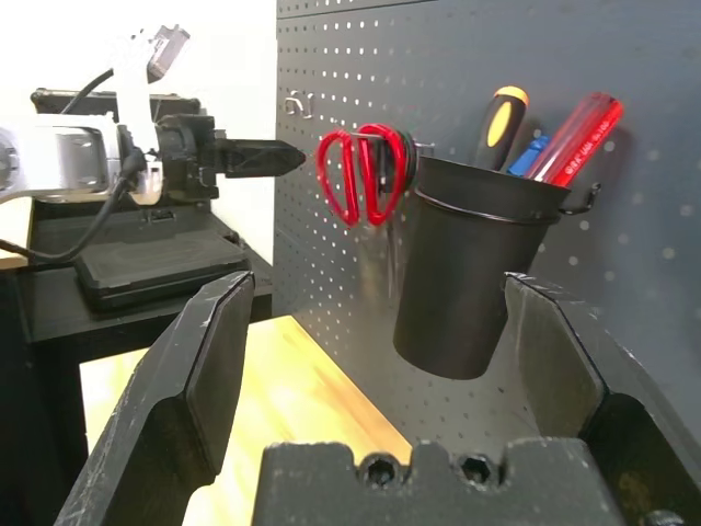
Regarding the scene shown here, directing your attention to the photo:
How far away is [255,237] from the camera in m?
1.181

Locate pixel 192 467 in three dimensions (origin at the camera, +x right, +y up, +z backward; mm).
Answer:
(-31, -42, -87)

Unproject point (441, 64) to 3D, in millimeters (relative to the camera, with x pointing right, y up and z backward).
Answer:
(77, 159, -351)

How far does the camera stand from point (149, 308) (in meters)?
0.872

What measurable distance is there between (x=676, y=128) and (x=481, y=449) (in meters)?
0.280

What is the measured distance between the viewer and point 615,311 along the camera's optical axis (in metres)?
0.263

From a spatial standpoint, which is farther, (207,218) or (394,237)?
(207,218)

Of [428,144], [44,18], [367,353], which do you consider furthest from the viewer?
[44,18]

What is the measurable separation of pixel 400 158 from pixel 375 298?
0.176 meters

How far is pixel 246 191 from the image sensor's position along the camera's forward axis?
1191mm

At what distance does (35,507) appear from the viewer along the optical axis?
0.671 metres

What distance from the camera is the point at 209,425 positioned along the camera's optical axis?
0.087 meters

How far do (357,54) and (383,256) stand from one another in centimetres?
21.0

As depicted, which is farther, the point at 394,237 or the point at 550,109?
the point at 394,237

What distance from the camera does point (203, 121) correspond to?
1.003 feet

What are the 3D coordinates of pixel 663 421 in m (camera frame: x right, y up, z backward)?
(0.052, -0.026, -0.071)

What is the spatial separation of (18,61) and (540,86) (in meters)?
1.380

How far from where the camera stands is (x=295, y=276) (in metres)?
0.649

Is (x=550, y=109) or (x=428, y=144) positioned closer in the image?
(x=550, y=109)

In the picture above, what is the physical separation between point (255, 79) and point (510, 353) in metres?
0.809

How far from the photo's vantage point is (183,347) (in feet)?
0.288

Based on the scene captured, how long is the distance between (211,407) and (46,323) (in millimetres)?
879

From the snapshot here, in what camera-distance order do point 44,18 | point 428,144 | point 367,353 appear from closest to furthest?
point 428,144 < point 367,353 < point 44,18
